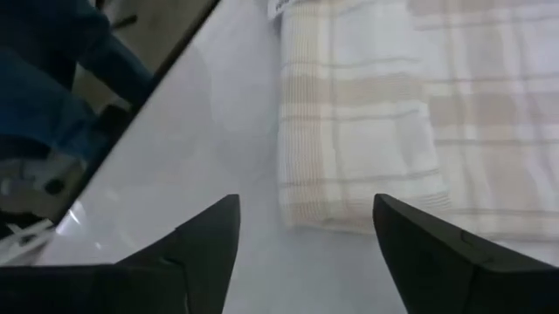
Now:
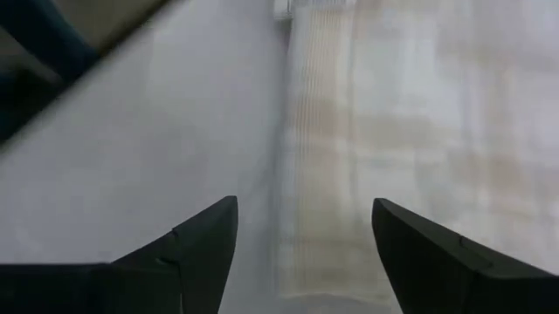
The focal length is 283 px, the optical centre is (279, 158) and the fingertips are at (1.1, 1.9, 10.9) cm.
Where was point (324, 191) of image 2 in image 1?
[311, 148]
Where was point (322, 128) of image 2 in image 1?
[308, 98]
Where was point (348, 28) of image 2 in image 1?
[325, 11]
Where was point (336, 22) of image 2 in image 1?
[315, 8]
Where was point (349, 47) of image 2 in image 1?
[328, 27]
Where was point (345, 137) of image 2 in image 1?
[328, 102]
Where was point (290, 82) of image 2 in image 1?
[282, 68]
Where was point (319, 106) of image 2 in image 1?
[304, 80]
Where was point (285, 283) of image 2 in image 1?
[285, 215]
